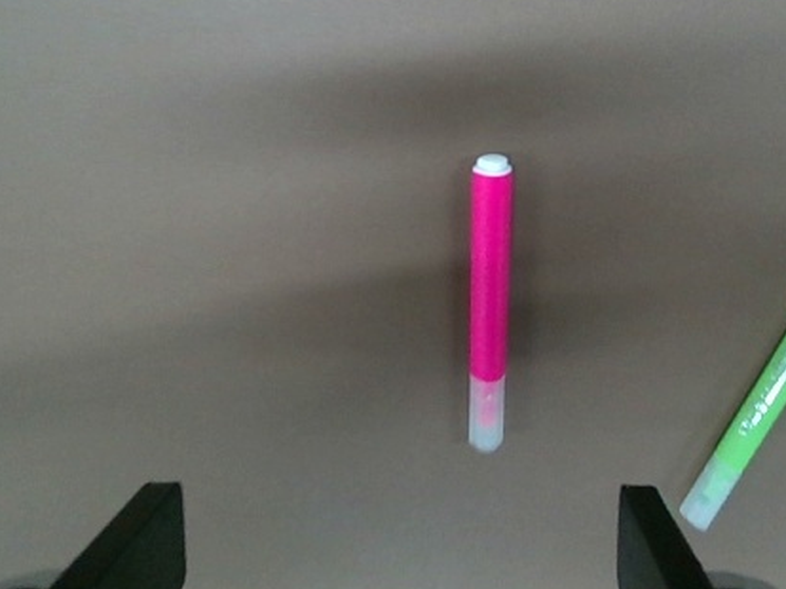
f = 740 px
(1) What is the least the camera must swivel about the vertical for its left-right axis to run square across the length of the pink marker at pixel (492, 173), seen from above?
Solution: 0°
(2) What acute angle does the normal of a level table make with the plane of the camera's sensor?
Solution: 65°
